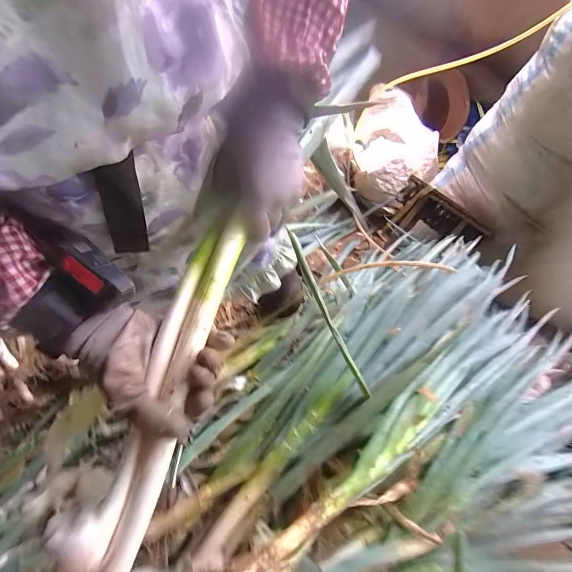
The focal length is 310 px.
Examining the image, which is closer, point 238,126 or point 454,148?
point 238,126

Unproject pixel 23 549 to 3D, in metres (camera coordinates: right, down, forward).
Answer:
(-0.552, 0.554, 0.651)

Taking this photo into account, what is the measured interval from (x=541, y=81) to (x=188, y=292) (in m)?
1.01

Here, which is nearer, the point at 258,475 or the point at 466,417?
the point at 258,475

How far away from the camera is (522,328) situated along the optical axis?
2.677 ft

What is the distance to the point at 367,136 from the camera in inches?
52.11

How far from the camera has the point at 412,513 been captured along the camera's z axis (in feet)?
1.91

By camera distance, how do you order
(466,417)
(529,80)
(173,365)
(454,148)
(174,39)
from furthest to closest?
(454,148), (529,80), (466,417), (173,365), (174,39)

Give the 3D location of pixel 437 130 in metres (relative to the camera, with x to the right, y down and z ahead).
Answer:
(0.609, -0.625, 1.243)

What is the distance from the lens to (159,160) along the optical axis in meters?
0.28

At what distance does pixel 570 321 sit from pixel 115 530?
1.03 m

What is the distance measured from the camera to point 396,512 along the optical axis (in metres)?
0.55

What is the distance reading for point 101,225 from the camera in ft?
0.95

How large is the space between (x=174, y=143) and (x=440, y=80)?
1.46 metres

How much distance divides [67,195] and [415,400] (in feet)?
1.77

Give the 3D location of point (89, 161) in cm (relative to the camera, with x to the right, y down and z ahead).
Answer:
(-12.9, -8.2, 20.2)

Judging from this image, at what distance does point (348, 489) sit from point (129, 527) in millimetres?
286

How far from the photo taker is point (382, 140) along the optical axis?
128.3cm

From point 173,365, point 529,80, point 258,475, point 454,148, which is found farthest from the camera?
point 454,148

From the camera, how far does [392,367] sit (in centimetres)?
60.5

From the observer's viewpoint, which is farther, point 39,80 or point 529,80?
point 529,80

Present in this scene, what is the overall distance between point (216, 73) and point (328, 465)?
0.60m

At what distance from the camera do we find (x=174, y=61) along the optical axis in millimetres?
193
